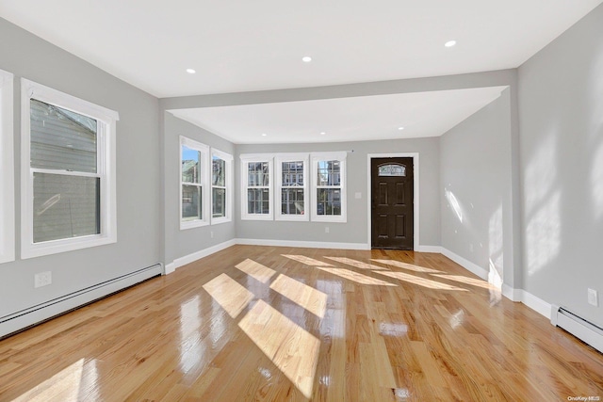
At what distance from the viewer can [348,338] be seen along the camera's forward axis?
2168 millimetres

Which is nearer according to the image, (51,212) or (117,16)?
(117,16)

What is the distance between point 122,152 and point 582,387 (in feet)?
15.5

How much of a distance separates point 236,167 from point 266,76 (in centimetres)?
367

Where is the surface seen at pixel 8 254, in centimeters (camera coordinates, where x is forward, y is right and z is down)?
(221, -246, 45)

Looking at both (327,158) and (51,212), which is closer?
(51,212)

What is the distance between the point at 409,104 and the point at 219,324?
3.57 meters

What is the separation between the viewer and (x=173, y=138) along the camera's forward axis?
167 inches

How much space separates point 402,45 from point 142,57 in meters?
2.67

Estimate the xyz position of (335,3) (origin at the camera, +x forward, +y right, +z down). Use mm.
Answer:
(1985, 260, -1496)

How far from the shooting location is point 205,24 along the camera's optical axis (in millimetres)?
2236

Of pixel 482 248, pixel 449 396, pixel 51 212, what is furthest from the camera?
pixel 482 248

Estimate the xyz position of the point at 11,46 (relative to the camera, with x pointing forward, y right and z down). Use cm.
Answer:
(225, -248, -132)

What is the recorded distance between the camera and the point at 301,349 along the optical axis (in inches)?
78.8

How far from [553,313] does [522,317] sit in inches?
9.4

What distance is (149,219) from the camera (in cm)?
383

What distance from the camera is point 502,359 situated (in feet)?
6.17

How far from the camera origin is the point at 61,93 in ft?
8.62

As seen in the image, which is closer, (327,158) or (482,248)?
(482,248)

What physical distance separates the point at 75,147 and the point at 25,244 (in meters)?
1.11

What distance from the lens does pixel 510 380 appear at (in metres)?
1.66

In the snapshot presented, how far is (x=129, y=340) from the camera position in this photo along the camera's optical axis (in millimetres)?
2152

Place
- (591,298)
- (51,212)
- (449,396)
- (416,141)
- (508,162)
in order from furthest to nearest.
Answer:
(416,141), (508,162), (51,212), (591,298), (449,396)
